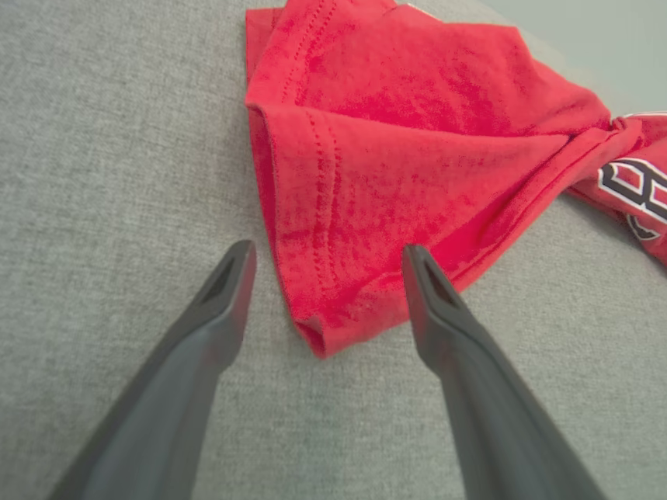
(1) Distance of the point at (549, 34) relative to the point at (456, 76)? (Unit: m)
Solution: about 0.826 m
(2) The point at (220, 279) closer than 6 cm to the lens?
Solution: no
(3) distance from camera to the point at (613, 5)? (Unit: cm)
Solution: about 71.8 cm
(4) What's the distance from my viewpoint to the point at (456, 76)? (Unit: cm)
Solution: about 14.5 cm
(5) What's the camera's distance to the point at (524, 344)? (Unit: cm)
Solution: about 16.1 cm
